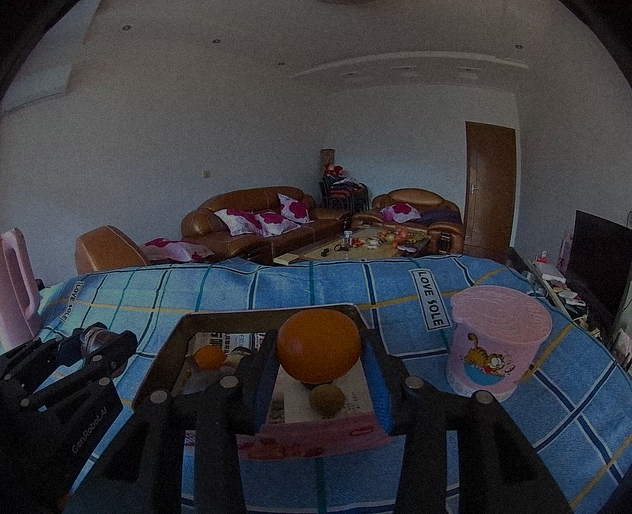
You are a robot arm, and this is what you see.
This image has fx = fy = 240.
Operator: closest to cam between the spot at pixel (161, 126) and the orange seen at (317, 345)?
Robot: the orange seen at (317, 345)
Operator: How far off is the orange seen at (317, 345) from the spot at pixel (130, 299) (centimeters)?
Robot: ~35.7 centimeters
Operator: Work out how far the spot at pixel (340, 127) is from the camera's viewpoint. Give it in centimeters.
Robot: ~391.8 centimeters
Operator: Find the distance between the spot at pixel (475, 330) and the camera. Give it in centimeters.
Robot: ~15.5 centimeters
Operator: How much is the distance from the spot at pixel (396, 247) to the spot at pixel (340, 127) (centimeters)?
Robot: ~333.3 centimeters
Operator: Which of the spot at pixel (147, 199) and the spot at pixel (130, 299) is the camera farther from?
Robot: the spot at pixel (147, 199)
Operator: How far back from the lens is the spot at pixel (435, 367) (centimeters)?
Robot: ~22.4 centimeters
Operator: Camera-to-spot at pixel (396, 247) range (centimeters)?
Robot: ~171.8 centimeters
